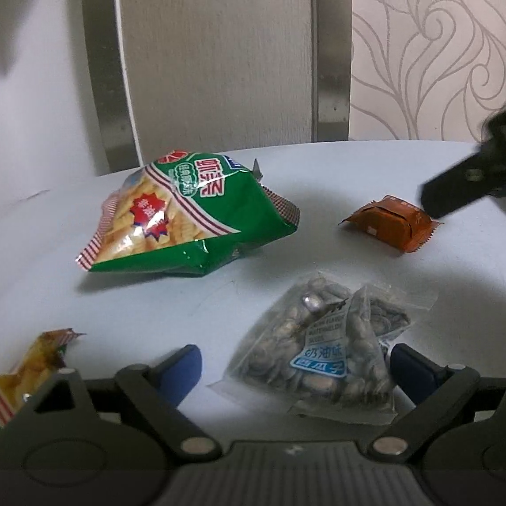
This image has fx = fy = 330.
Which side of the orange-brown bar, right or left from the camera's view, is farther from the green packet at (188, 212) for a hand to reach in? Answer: right
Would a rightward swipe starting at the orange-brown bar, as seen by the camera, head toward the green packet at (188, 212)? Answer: no
